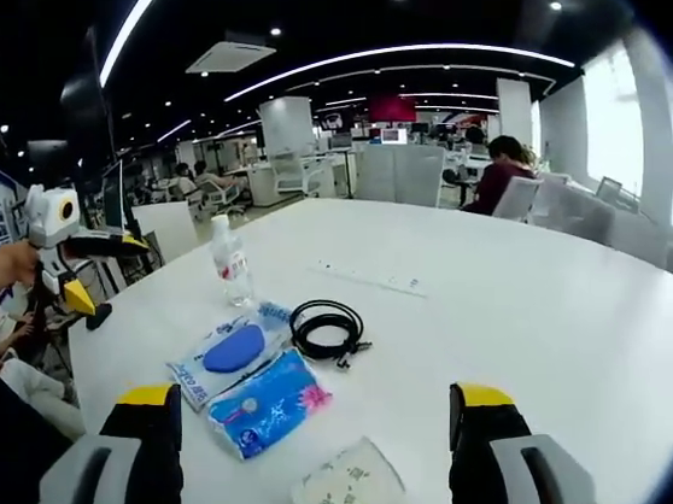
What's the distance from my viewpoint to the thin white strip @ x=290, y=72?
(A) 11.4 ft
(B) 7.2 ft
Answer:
A
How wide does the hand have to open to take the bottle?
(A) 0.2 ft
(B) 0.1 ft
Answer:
A
